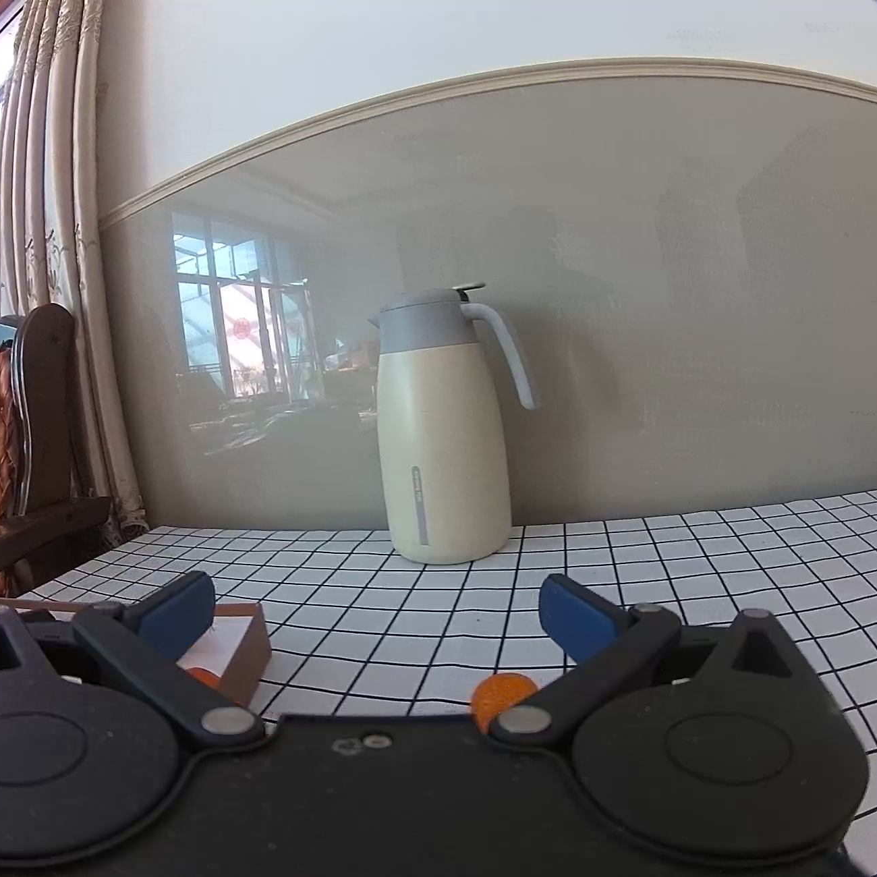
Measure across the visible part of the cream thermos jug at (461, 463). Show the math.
True size ~ 26.5 cm
Edges: (443, 290), (471, 559)
Size in pixels = sqrt((471 - 443)**2 + (559 - 290)**2) = 270 px
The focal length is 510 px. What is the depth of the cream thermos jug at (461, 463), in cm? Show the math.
Depth = focal length * true size / size in pixels = 510 * 26.5 / 270 = 50.1 cm
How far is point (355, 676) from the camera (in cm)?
32.9
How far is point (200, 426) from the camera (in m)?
0.74
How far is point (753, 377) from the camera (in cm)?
46.6
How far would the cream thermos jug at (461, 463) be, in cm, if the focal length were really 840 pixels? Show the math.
Depth = focal length * true size / size in pixels = 840 * 26.5 / 270 = 82.4 cm
